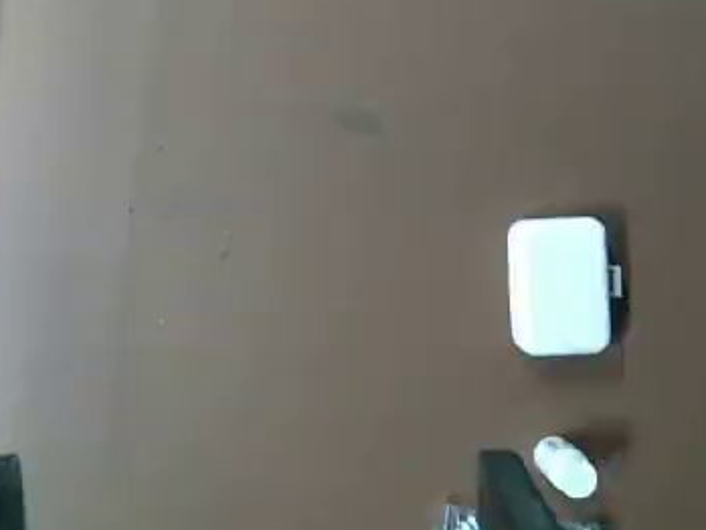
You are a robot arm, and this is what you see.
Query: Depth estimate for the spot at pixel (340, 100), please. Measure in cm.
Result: Close to 64.0 centimeters.
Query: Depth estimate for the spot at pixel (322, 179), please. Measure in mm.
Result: The depth is 644 millimeters.
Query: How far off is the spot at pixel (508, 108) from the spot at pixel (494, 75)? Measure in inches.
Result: I get 1.2 inches.
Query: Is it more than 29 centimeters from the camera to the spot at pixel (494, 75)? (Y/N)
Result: Y
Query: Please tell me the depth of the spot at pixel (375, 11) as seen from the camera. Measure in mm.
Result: Somewhere near 637 millimeters.
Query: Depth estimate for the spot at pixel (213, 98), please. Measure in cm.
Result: About 62.9 centimeters from the camera.
